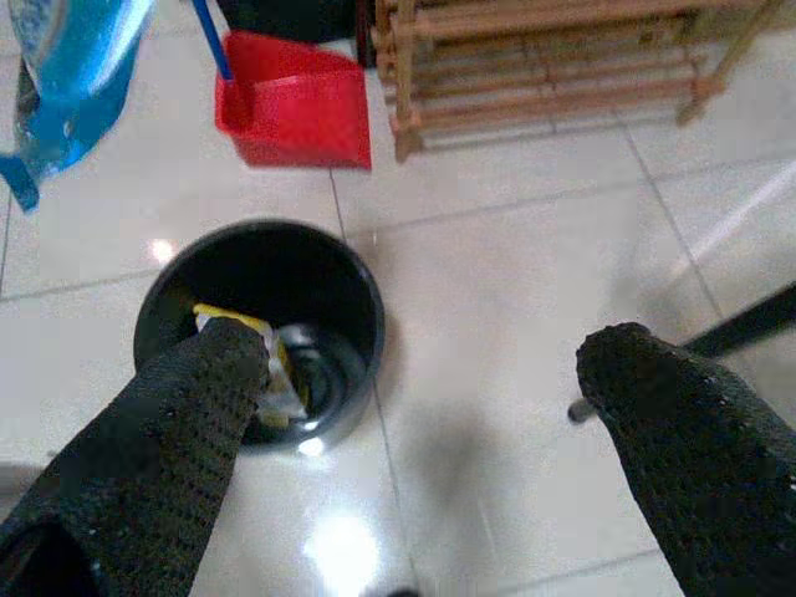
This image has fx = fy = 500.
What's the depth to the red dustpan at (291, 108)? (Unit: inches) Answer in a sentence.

The red dustpan at (291, 108) lies at roughly 34.6in from the camera.

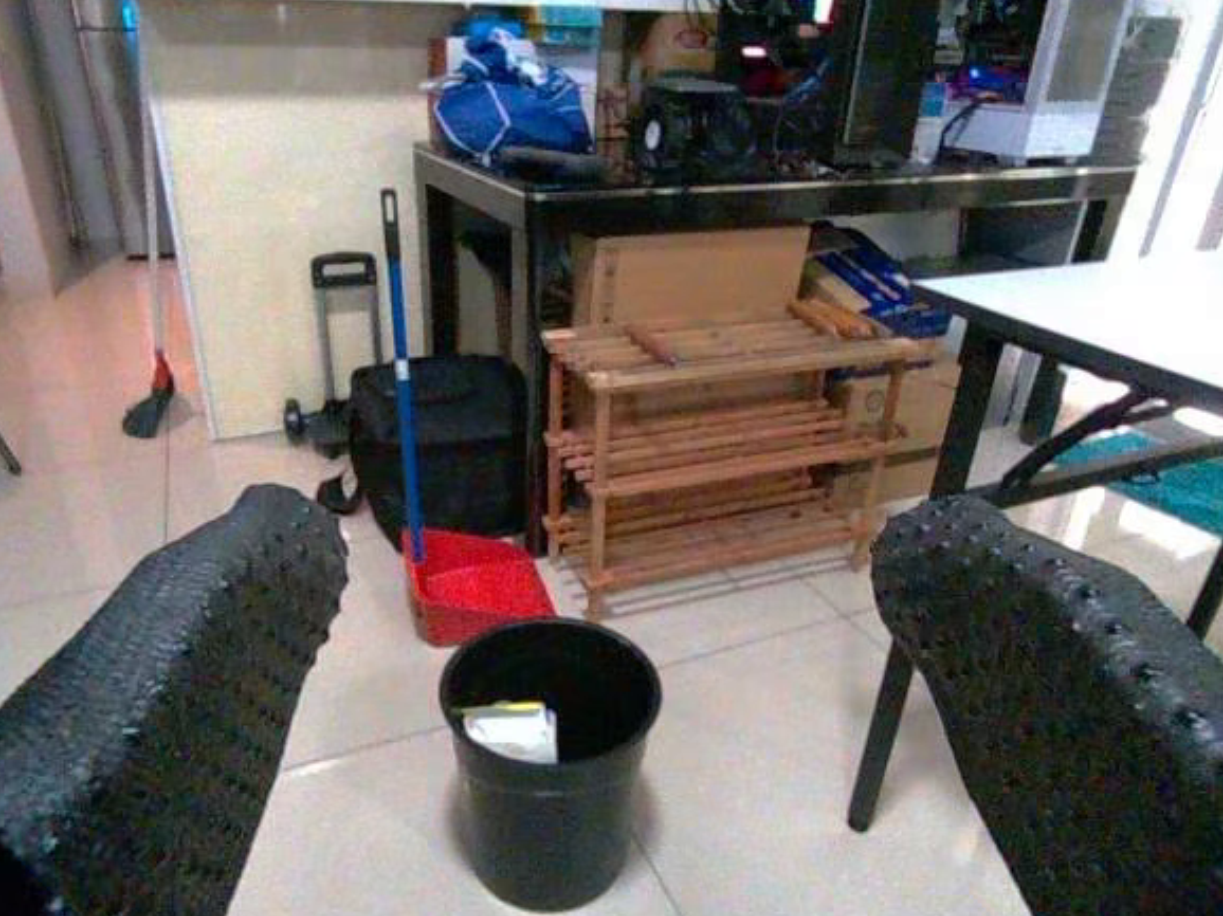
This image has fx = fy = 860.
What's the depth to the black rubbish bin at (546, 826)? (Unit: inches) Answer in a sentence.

The black rubbish bin at (546, 826) lies at roughly 34.4in from the camera.

